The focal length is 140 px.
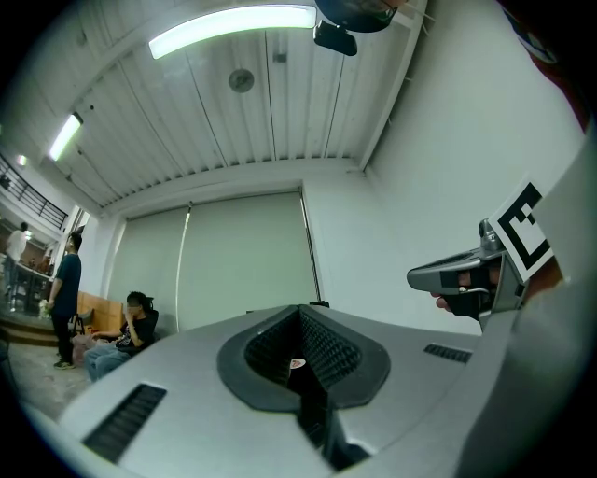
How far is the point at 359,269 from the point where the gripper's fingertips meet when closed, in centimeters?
174.3

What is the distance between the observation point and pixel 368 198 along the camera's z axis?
2172 mm

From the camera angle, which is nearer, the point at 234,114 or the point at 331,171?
the point at 234,114

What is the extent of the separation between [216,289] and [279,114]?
91.26 inches

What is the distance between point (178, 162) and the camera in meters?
1.605

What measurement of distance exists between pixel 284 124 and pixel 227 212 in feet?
5.027

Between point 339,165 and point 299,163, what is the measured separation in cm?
67.8

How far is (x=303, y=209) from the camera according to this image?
2188mm

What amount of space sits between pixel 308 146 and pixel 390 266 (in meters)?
2.097

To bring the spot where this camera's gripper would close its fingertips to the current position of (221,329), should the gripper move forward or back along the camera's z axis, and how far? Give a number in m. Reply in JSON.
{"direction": "back", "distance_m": 0.042}

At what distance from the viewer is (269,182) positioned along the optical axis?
2.055 m

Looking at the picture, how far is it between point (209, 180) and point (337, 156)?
2.156 meters

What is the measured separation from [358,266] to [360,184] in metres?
1.509

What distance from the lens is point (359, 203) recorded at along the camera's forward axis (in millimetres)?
2094

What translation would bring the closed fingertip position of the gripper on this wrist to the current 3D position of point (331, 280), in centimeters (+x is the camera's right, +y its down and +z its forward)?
(36.7, 42.4, 143.9)

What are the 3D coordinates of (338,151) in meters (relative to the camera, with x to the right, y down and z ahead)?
(0.660, -1.468, 2.093)

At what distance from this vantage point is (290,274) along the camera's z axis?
1736mm

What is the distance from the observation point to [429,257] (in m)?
1.323

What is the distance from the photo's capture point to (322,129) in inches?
65.77

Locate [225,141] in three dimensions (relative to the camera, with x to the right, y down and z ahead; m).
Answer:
(-0.999, -1.328, 1.555)

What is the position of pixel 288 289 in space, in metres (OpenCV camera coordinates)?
(-0.123, 0.622, 1.649)

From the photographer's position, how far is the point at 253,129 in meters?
1.496

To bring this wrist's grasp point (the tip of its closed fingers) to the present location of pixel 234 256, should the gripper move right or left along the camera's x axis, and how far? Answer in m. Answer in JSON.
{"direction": "left", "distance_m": 0.867}

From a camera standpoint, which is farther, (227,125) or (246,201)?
(246,201)

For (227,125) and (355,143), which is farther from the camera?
(355,143)
